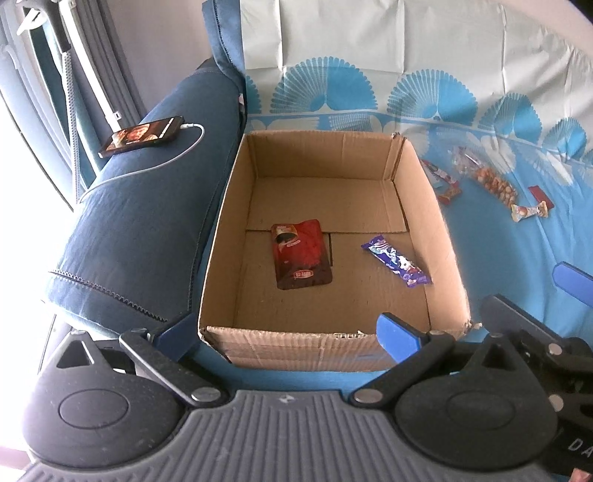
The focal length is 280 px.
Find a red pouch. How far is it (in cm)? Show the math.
Pixel: (301, 260)
Opposite edges: (274, 258), (326, 251)
Apparent size = sqrt((326 - 274)^2 + (258 - 251)^2) = 52 px
Actual size: about 7.9 cm
Depth = focal length * actual size / apparent size = 280 * 7.9 / 52 = 42.5 cm
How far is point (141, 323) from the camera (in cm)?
28.2
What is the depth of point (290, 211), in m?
0.47
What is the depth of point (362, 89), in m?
0.61
